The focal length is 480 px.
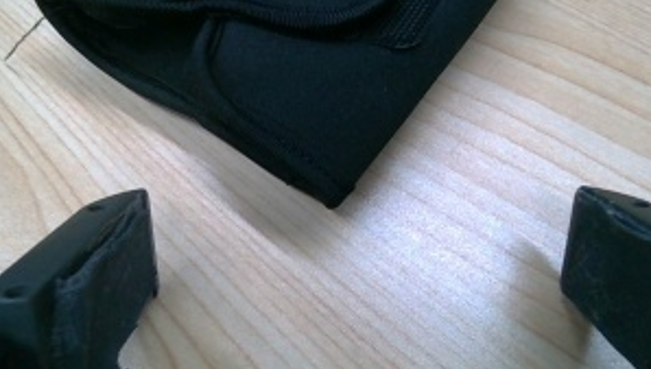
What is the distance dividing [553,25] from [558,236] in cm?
6.6

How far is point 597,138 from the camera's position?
119 mm

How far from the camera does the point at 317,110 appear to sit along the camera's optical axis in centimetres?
9.8

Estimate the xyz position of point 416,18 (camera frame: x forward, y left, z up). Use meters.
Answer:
(0.107, -0.020, 0.038)

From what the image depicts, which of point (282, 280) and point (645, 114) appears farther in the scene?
point (645, 114)

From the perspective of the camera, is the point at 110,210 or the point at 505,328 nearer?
the point at 110,210

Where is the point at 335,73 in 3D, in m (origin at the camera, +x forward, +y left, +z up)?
(0.100, -0.002, 0.024)

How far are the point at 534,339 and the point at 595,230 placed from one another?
29 millimetres

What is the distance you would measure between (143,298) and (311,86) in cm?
5.3

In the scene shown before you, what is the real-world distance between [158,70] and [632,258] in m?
0.102

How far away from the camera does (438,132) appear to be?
0.390 ft

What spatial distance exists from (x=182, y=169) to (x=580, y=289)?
0.088 metres

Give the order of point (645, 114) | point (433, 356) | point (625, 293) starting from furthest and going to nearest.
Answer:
point (645, 114) → point (433, 356) → point (625, 293)

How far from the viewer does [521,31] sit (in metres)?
0.135

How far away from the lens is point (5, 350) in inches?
2.12

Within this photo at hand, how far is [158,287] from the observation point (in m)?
0.099

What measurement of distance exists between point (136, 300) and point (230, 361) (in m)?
0.025

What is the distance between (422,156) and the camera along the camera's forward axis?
11.5cm

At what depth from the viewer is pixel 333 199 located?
0.096 m

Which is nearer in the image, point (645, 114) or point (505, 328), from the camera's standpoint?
point (505, 328)

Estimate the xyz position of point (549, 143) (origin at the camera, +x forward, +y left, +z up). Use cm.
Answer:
(11.8, -5.5, 1.0)

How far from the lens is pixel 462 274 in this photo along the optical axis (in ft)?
0.336

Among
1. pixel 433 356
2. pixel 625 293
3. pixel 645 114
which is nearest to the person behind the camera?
pixel 625 293
